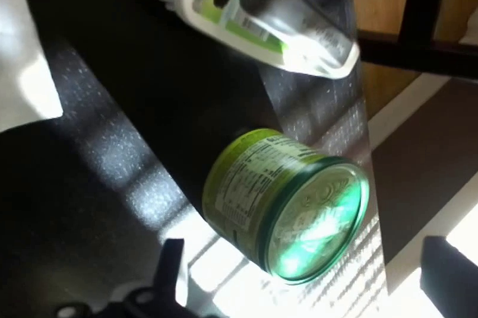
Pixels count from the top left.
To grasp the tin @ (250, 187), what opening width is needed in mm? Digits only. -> 104
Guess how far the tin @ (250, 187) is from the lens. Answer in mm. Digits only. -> 258
